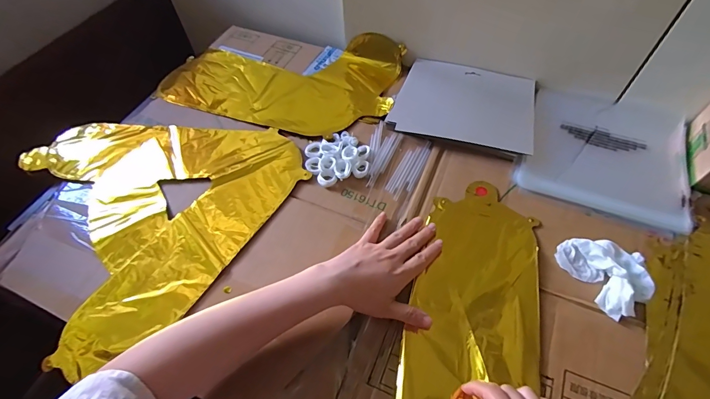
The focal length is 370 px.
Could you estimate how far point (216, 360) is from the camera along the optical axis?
333 millimetres

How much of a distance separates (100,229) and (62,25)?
70.8 cm

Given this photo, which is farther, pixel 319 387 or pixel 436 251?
pixel 436 251

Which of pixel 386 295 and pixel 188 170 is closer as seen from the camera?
pixel 386 295

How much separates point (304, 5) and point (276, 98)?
0.777 m

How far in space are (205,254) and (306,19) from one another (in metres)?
1.053

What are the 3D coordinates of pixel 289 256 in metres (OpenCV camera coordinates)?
(-0.081, 0.071, 0.463)

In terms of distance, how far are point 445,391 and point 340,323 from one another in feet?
0.415

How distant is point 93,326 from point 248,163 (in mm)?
267

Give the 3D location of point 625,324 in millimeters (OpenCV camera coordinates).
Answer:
(290, 135, 398)

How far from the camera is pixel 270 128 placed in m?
0.574

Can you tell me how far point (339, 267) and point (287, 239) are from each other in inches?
4.36

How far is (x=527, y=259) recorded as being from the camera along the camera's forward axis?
0.441 metres

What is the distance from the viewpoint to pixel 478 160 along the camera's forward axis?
53.4cm

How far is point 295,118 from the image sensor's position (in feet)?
1.926

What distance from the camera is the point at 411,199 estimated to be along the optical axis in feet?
1.635

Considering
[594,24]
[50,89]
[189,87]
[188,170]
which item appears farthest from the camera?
[50,89]

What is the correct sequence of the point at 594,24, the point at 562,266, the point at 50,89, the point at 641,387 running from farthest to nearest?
the point at 50,89
the point at 594,24
the point at 562,266
the point at 641,387

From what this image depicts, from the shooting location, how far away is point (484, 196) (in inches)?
19.63

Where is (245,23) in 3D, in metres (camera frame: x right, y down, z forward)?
(-0.339, -0.543, 1.143)

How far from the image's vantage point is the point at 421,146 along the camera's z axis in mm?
556

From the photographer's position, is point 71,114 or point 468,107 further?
point 71,114

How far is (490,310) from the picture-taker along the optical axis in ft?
1.346
